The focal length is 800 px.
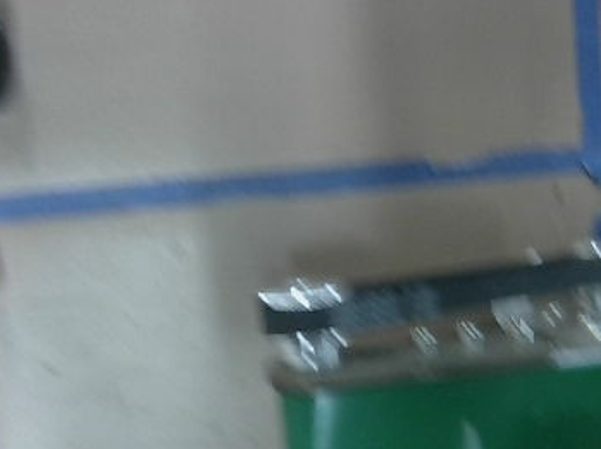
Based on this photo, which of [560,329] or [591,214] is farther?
[591,214]

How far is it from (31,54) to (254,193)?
0.09m

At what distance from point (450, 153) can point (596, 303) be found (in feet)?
0.25

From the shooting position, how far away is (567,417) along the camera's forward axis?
0.23m

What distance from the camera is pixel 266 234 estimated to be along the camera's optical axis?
289 millimetres

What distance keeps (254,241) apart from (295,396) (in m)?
0.08

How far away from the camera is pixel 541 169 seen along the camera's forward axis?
0.29 metres

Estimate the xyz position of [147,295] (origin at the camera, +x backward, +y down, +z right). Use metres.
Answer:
(-0.288, 0.026, -0.055)

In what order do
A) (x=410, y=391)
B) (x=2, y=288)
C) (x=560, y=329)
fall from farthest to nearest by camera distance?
(x=2, y=288) → (x=560, y=329) → (x=410, y=391)

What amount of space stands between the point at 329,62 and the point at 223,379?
12.0cm

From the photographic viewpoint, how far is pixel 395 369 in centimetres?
22.2

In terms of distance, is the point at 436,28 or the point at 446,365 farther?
the point at 436,28

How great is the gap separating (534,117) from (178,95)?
0.421ft

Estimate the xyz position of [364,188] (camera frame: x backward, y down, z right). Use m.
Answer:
(-0.291, -0.013, 0.023)

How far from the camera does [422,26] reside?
289 mm

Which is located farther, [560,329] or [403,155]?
[403,155]

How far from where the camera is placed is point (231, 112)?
28.7cm

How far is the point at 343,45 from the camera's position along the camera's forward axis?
11.33 inches

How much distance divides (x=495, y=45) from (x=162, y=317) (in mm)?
154

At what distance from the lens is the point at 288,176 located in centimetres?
28.9

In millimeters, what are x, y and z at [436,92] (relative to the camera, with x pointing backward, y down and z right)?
(-291, -47, 49)

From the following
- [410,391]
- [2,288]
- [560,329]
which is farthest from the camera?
[2,288]

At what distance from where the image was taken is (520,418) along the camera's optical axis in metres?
0.22
